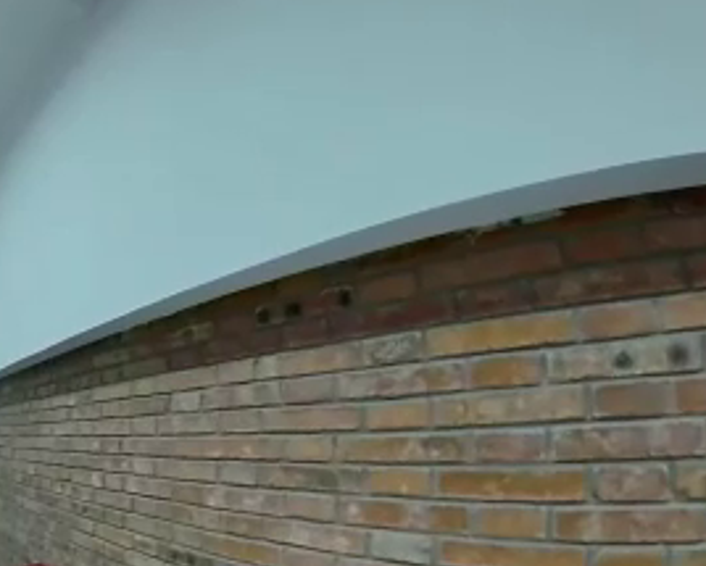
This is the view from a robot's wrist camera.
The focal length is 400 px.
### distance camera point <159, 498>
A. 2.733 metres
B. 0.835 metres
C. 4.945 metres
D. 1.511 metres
B. 0.835 metres

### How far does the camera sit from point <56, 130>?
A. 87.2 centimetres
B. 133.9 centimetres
B. 133.9 centimetres

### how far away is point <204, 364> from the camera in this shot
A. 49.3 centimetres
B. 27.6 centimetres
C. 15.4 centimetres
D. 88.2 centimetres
D. 88.2 centimetres

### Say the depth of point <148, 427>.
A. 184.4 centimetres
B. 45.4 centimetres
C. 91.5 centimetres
C. 91.5 centimetres

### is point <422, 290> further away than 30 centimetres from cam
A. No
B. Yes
B. Yes

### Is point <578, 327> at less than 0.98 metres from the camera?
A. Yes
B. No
A. Yes

